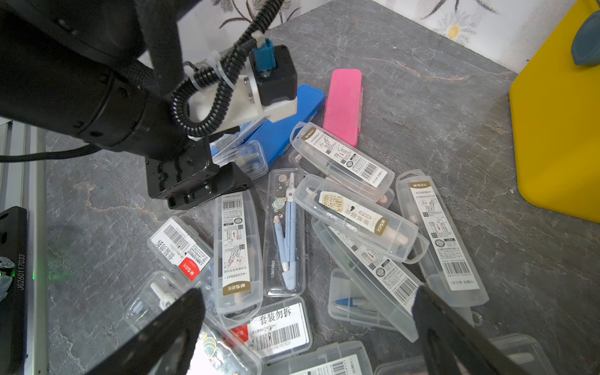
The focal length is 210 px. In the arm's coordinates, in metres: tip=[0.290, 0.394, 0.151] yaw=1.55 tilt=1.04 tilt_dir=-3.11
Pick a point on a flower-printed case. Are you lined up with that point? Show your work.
Flower-printed case: at (284, 232)
Where the gripper would land if it went straight down: (317, 317)
Offset right in the picture: about -0.035 m
Offset up in the picture: about 0.075 m
Picture right, in the arm's axes = (cos(yaw), sin(yaw)) = (cos(1.55), sin(1.55)) = (0.021, 1.000)
Picture up, in the arm's axes = (-sin(yaw), cos(yaw)) = (-1.000, 0.021)
Move = offset right * picture right + offset up * picture up = -0.035 * (0.021, 1.000) + 0.075 * (-1.000, 0.021) = (-0.076, -0.033) m
Goal = tip + move = (0.290, 0.394) + (-0.076, -0.033) = (0.214, 0.361) m
Distance to move = sqrt((-0.076)^2 + (-0.033)^2) = 0.083 m
Lined up (within 0.02 m)? 0.083 >= 0.02, so no
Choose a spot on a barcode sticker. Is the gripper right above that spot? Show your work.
Barcode sticker: at (279, 324)
Where the gripper would land if it went straight down: (317, 317)
Offset right in the picture: about -0.034 m
Offset up in the picture: about -0.007 m
Picture right, in the arm's axes = (cos(yaw), sin(yaw)) = (cos(1.55), sin(1.55)) = (0.021, 1.000)
Picture up, in the arm's axes = (-sin(yaw), cos(yaw)) = (-1.000, 0.021)
Move = offset right * picture right + offset up * picture up = -0.034 * (0.021, 1.000) + (-0.007) * (-1.000, 0.021) = (0.006, -0.034) m
Goal = tip + move = (0.290, 0.394) + (0.006, -0.034) = (0.296, 0.360) m
Distance to move = sqrt(0.006^2 + (-0.034)^2) = 0.035 m
Lined up (within 0.02 m)? 0.035 >= 0.02, so no
